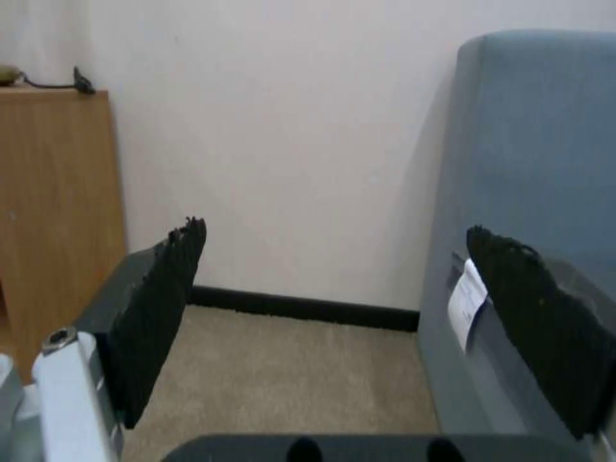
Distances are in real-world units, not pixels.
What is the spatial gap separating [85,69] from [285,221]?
23.19 inches

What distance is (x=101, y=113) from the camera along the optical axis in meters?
0.76

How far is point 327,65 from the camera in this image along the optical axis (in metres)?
0.75

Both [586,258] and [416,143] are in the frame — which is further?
[416,143]

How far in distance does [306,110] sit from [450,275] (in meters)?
0.44

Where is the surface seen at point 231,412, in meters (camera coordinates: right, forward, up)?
(-0.160, 0.642, -0.278)

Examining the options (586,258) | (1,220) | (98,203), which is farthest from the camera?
(98,203)

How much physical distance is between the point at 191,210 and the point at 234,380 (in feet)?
1.20

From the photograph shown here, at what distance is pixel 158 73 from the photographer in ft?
2.58

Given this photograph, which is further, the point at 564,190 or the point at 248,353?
the point at 248,353

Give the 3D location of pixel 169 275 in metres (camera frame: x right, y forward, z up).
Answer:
(-0.041, 0.092, -0.010)

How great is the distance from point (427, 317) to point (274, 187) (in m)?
0.46

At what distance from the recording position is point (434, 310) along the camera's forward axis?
28.58 inches

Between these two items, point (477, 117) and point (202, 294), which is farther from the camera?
point (202, 294)

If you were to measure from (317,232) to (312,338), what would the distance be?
0.21 meters

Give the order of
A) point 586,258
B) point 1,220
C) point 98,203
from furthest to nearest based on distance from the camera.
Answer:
point 98,203
point 586,258
point 1,220

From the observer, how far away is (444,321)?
0.64 metres

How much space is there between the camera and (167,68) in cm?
78.1

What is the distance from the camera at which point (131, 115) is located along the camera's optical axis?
2.668ft

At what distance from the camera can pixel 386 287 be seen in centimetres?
87.1

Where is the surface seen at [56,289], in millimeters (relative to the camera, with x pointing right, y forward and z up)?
(-530, 652, -91)

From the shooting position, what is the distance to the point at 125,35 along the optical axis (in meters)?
0.77

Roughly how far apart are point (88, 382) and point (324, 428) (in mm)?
639
